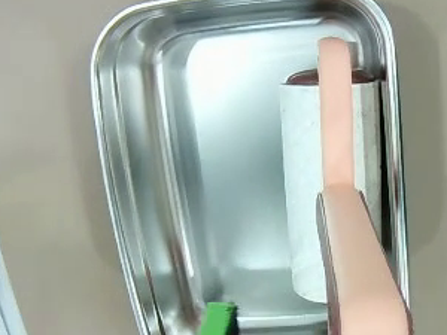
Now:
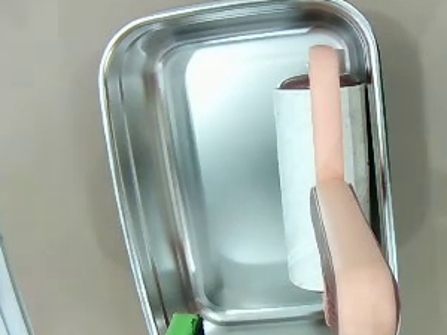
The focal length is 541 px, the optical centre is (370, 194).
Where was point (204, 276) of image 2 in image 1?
[203, 280]
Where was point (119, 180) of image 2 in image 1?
[111, 177]
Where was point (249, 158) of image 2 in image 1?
[253, 158]
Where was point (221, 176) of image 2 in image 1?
[223, 176]
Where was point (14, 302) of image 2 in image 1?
[11, 297]
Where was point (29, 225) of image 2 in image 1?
[21, 222]
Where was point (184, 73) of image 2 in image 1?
[184, 65]
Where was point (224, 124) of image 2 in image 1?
[227, 120]
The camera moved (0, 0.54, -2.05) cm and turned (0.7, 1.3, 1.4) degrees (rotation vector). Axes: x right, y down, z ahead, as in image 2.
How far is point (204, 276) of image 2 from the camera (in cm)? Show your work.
Same point in image 1: (203, 280)
Lens distortion: too large to triangulate
Depth: about 30.5 cm
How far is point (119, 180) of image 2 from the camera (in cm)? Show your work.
Same point in image 1: (111, 177)
Lens distortion: too large to triangulate
Depth: about 23.3 cm
